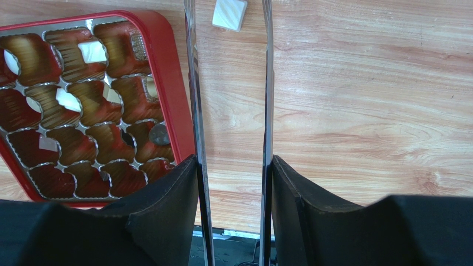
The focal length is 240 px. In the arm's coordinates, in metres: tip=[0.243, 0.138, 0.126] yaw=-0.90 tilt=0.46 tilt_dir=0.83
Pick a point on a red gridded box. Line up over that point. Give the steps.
Red gridded box: pixel (81, 176)
Where the gripper would land: (242, 104)
Error right in the picture ~ -0.182 m
Error up in the picture ~ -0.078 m
Picture right, in the arm's axes = (cos(yaw), sin(yaw)) = (cos(-0.90), sin(-0.90)) = (0.622, -0.783)
Picture up, in the arm's axes = (-sin(yaw), cos(yaw)) = (0.783, 0.622)
Move = error right * picture right + error up * picture up = -0.182 * (0.622, -0.783) + (-0.078) * (0.783, 0.622) = (-0.174, 0.094) m
New position = tip + move = (0.243, 0.138) + (-0.174, 0.094) = (0.069, 0.232) m
Distance to move = sqrt((-0.174)**2 + 0.094**2) = 0.198 m
Lined up before the move (within 0.02 m)? 0.198 >= 0.02, so no
